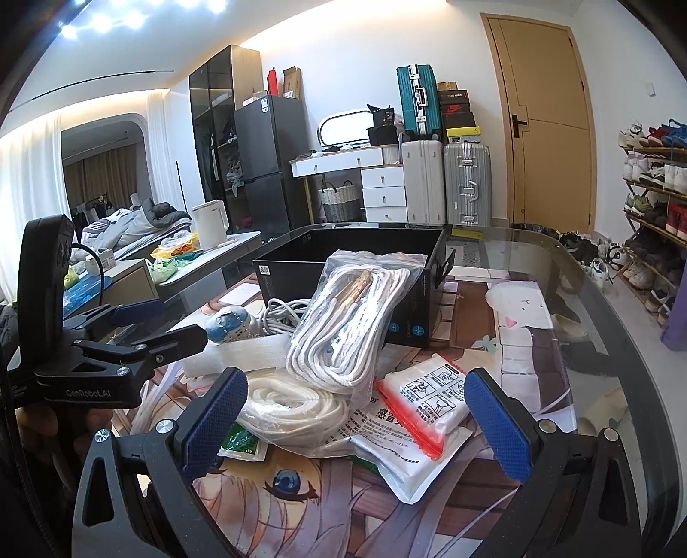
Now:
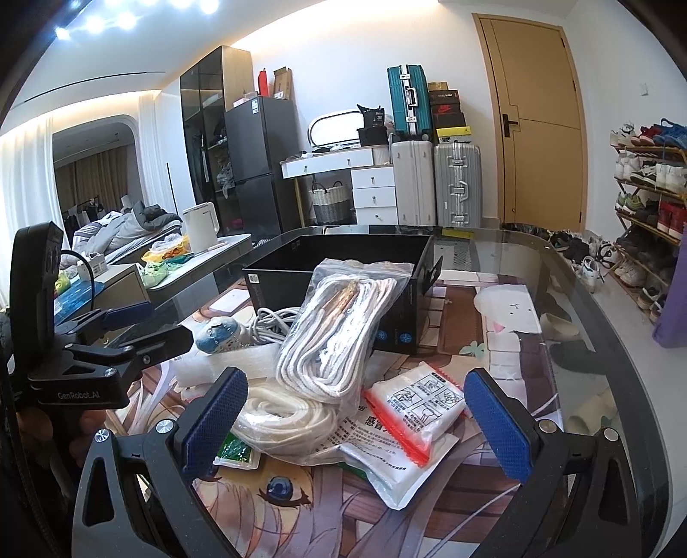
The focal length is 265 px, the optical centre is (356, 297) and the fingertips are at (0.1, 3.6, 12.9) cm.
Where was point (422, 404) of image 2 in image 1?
[436, 395]
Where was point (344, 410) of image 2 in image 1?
[356, 401]
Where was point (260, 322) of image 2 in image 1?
[271, 314]
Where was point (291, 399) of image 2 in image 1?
[301, 390]
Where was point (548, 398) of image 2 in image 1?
[561, 393]
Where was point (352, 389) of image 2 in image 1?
[365, 379]
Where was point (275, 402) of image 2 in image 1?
[284, 392]
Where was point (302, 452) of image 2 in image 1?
[311, 443]
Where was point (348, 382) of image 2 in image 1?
[361, 371]
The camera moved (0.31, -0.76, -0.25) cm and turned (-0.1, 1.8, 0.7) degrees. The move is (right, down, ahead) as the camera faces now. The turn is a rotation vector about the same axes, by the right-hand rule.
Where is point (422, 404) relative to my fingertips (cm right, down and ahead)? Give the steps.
In image 1: (436, 395)
Lens distortion: too large to triangulate
Depth ~ 14.3 cm
Right of the camera ~ 3.9 cm
Down from the camera ~ 6.3 cm
Offset = (right, down, depth) - fingertips = (3.9, 6.3, 14.3) - (0.1, 3.6, 12.9) = (3.8, 2.7, 1.4) cm
Between the fingers? no
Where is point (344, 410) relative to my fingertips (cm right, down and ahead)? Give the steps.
In image 1: (356, 401)
Lens distortion: small
With the camera's turn undone = (356, 401) rotated by (0.1, -1.8, -0.7) degrees = (349, 401)
Shift in y = 401 - 410 = -9 px, too small to triangulate
Depth ~ 14.8 cm
Right of the camera ~ -0.7 cm
Down from the camera ~ 6.8 cm
Offset = (right, down, depth) - fingertips = (-0.7, 6.8, 14.8) - (0.1, 3.6, 12.9) = (-0.8, 3.2, 1.9) cm
Between the fingers? no
